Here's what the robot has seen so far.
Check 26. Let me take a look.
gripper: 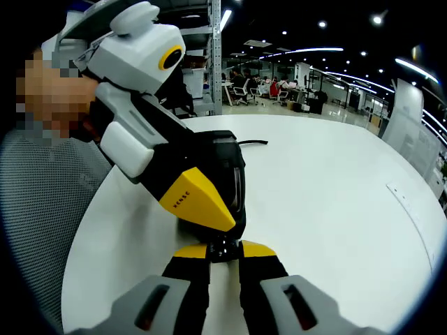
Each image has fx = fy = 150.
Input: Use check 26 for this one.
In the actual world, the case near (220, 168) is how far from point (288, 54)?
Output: 668.4 cm
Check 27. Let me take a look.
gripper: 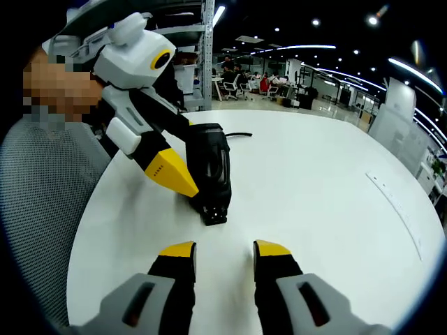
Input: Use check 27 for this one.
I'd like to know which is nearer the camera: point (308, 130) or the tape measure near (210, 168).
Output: the tape measure near (210, 168)
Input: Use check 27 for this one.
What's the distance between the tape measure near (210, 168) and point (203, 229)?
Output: 6.7 cm
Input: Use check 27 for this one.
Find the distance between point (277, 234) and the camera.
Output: 14.8 cm
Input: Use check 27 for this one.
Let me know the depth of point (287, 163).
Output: 25.7 cm
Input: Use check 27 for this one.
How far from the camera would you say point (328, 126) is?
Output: 49.2 cm
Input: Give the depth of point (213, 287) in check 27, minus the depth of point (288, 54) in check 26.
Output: -401.9 cm
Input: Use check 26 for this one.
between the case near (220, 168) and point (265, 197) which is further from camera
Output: point (265, 197)
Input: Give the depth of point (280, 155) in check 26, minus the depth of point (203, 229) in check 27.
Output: 11.2 cm
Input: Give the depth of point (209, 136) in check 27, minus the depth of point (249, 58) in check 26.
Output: -442.5 cm
